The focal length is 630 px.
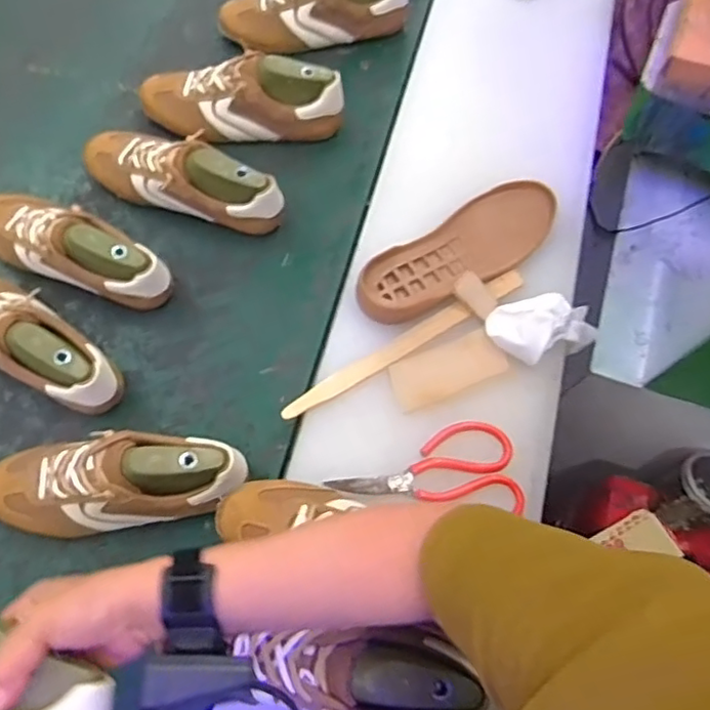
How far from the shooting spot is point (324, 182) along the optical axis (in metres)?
0.828

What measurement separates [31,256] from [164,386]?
0.727 feet

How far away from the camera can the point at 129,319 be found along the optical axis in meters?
0.744

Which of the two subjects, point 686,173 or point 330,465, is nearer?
point 330,465

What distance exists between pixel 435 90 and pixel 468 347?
403mm

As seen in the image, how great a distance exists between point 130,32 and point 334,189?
1.349 feet

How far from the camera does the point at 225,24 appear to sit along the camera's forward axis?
0.889 meters

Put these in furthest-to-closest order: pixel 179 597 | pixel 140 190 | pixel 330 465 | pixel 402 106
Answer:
pixel 402 106 → pixel 140 190 → pixel 330 465 → pixel 179 597

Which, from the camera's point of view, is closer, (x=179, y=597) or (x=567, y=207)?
(x=179, y=597)

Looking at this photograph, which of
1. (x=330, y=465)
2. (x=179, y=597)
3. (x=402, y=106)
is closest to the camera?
(x=179, y=597)

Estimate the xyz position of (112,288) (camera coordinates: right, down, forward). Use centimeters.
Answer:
(-27.7, -7.6, 69.5)

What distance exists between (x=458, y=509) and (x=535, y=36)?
742 millimetres

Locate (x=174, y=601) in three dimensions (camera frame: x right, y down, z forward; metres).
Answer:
(-0.116, 0.157, 0.396)

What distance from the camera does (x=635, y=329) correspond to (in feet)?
2.729

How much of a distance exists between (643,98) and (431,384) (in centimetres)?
48.3

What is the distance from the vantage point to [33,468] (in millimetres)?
618

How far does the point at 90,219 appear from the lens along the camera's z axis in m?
0.704

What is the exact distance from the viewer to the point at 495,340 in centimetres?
67.1

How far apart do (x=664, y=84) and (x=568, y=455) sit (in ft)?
1.804

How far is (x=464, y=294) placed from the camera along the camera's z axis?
68.7cm

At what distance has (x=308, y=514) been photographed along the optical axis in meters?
0.553

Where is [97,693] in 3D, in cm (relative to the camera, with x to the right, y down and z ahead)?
(-15.7, 20.5, 37.5)

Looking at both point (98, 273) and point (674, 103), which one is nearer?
point (98, 273)
